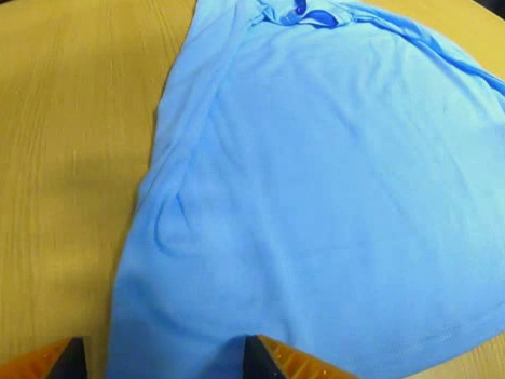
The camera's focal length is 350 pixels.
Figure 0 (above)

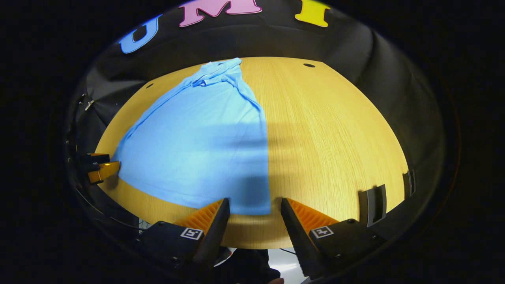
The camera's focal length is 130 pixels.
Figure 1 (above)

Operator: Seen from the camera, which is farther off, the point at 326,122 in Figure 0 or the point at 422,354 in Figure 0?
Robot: point at 326,122 in Figure 0
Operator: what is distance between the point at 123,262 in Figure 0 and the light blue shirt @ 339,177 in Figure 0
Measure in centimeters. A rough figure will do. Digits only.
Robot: 14
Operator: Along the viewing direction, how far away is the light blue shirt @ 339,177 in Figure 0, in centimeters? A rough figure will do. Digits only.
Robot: 21
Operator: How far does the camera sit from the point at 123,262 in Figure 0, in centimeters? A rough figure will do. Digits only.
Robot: 16
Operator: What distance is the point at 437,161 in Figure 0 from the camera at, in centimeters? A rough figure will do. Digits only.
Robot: 22
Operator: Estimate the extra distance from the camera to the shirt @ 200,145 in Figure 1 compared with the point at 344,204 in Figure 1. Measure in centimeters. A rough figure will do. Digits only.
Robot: 7
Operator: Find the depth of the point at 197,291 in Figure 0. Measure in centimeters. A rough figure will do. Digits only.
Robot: 16
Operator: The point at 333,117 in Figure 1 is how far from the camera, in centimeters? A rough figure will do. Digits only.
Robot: 20
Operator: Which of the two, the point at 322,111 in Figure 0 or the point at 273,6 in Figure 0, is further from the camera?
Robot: point at 273,6 in Figure 0
